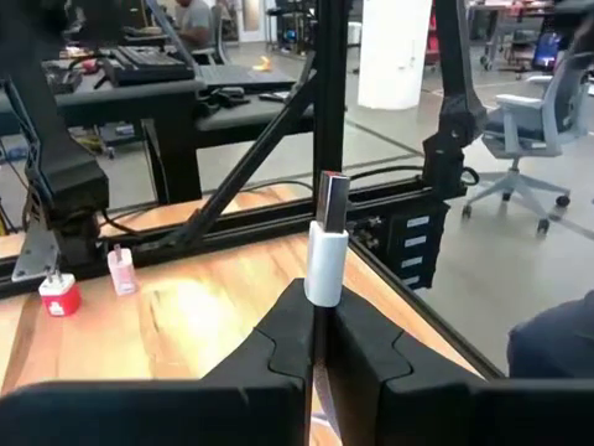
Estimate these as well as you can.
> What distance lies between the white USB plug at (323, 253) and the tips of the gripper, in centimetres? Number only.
2.2
